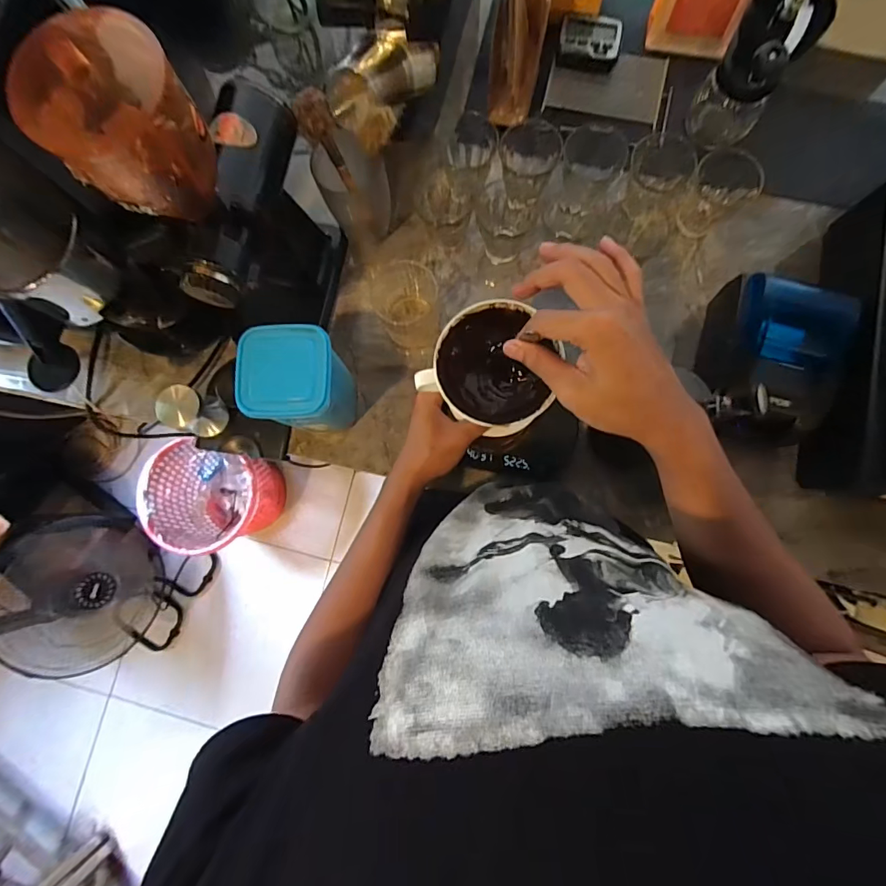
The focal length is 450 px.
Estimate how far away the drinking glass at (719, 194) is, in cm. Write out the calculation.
Edge pixels: (675, 225), (759, 161)
Real size across the line of sight ~ 13.7 cm
Size in pixels = sqrt((759 - 675)**2 + (225 - 161)**2) = 106 px
Depth = focal length * real size / size in pixels = 450 * 13.7 / 106 = 58.2 cm
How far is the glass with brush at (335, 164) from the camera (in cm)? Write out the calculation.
Edge pixels: (306, 87), (383, 240)
Real size across the line of sight ~ 21.6 cm
Size in pixels = sqrt((383 - 306)**2 + (240 - 87)**2) = 171 px
Depth = focal length * real size / size in pixels = 450 * 21.6 / 171 = 56.8 cm
